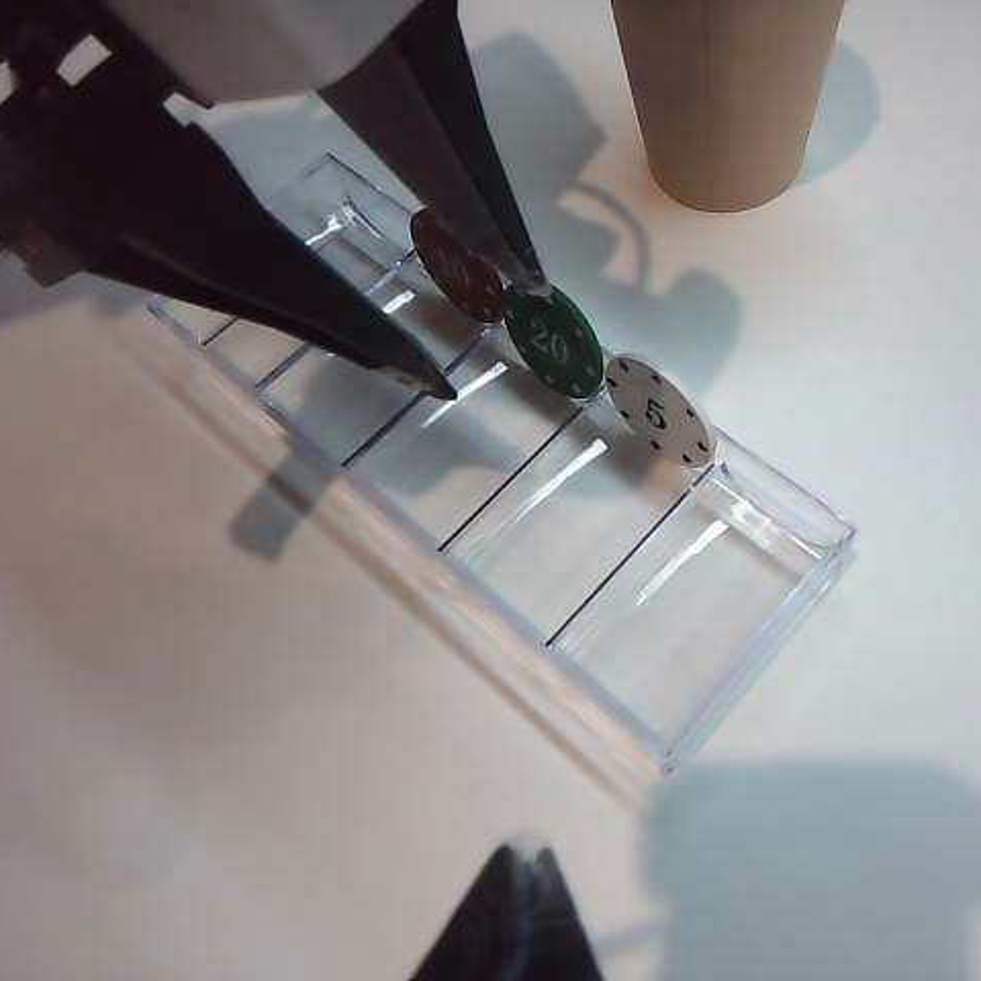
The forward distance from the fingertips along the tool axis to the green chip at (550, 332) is 0.19 metres.
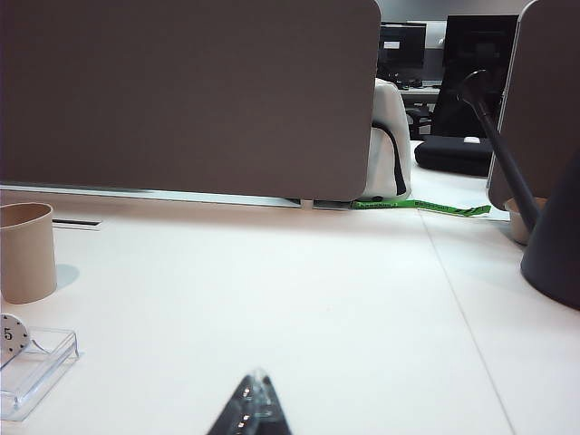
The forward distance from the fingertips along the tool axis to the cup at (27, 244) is 0.28 metres.
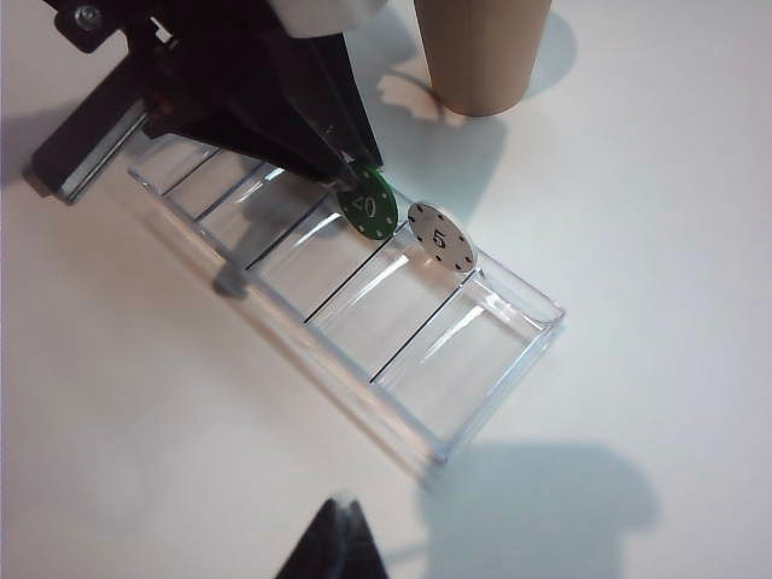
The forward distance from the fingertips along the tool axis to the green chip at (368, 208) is 0.17 metres.
